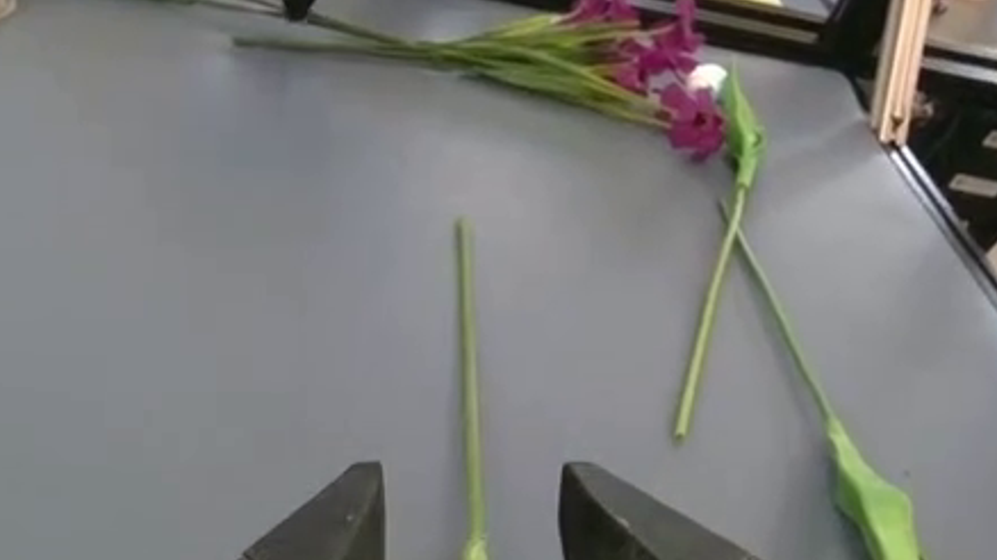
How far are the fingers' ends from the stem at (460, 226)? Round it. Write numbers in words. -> twenty-eight centimetres
